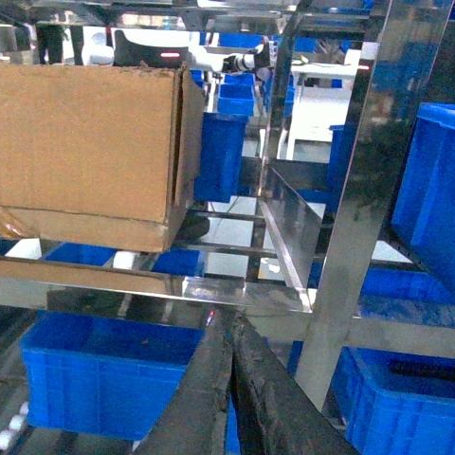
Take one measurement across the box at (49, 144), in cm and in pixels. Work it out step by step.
Physical size ≈ 18.5 cm
Edge pixels: (45, 237), (53, 66)
Apparent size = sqrt((53 - 45)^2 + (237 - 66)^2) = 171 px
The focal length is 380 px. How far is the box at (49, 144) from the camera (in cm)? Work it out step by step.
Depth = focal length * physical size / apparent size = 380 * 18.5 / 171 = 41.1 cm
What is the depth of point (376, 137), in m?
0.284
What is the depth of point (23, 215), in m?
0.432
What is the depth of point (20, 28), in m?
0.956
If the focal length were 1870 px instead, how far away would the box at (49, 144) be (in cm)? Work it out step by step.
Depth = focal length * physical size / apparent size = 1870 * 18.5 / 171 = 202.3 cm
